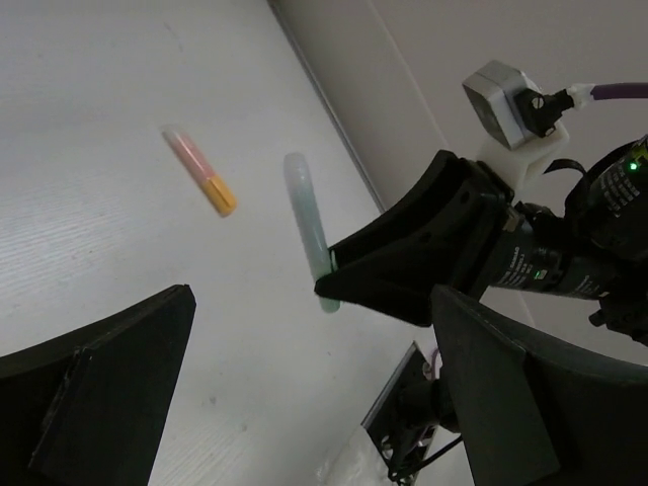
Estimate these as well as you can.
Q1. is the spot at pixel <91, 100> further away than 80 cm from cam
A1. No

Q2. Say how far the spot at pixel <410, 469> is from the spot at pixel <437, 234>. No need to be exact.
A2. 45 cm

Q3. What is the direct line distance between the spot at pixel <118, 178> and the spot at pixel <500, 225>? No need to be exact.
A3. 36 cm

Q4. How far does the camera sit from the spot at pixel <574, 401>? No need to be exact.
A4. 6 cm

